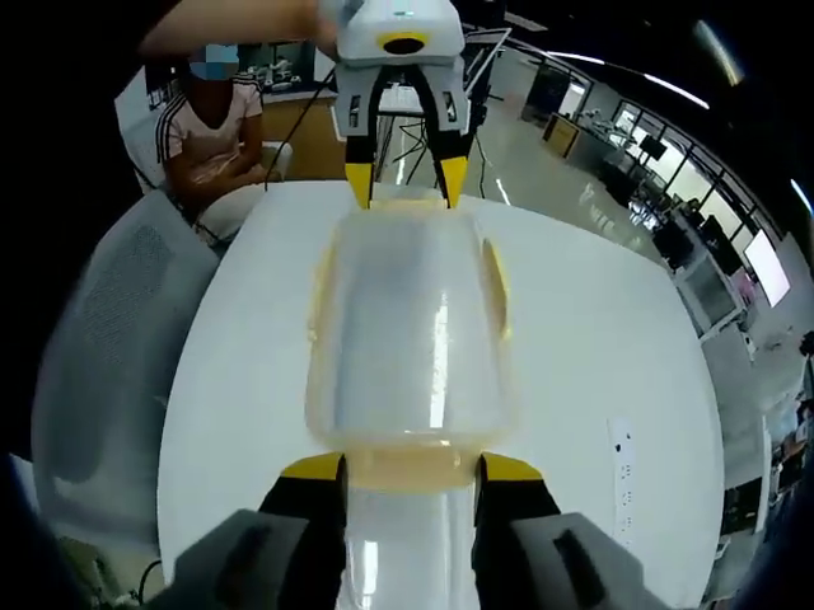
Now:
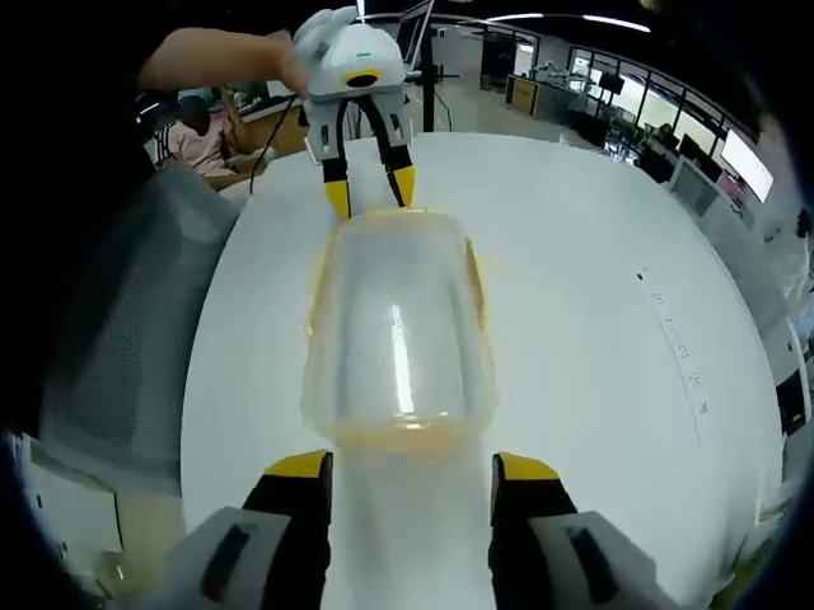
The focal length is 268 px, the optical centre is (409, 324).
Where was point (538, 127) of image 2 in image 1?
[568, 173]
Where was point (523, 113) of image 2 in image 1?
[556, 154]
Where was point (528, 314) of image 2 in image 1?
hidden
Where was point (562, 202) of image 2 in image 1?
[575, 339]
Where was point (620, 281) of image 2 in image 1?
[595, 453]
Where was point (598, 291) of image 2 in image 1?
[567, 469]
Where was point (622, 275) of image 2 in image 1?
[601, 444]
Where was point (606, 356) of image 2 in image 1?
hidden
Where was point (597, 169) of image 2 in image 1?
[623, 277]
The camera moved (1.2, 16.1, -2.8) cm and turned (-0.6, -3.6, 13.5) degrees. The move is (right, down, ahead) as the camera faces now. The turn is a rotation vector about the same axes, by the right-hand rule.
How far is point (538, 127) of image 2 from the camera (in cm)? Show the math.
In image 1: (568, 173)
Lens distortion: too large to triangulate
Depth by eye ≈ 272.0 cm
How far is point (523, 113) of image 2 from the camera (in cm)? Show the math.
In image 1: (556, 154)
Lens distortion: too large to triangulate
Depth by eye ≈ 311.6 cm
